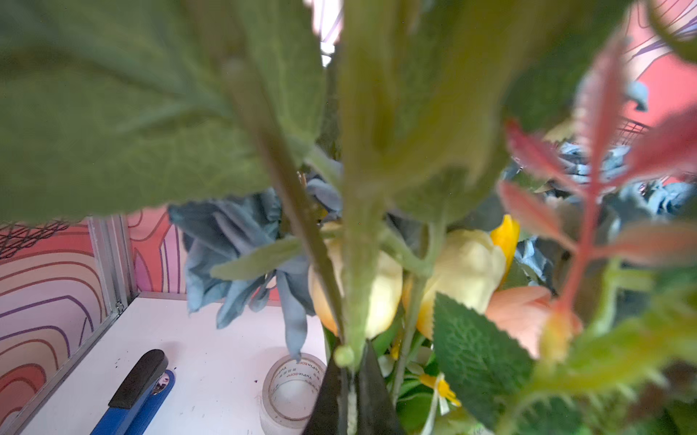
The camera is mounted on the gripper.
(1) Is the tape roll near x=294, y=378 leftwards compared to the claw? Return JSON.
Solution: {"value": true}
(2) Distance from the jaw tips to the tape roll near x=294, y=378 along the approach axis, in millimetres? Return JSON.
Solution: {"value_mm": 171}
